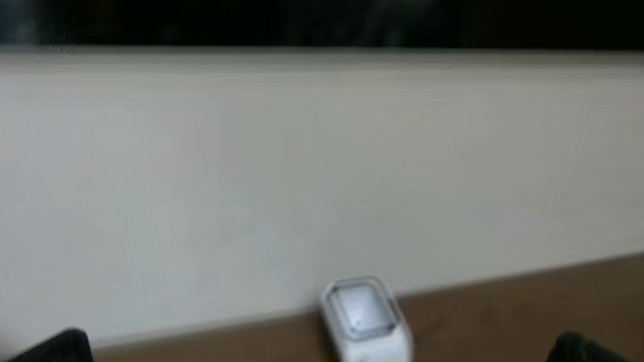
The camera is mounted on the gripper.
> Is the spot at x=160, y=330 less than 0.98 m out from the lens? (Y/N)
Y.
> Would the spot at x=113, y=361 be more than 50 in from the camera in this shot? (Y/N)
N.
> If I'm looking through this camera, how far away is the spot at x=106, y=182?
Approx. 556 mm.
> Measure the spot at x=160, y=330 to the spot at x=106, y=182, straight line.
Approx. 230 mm.
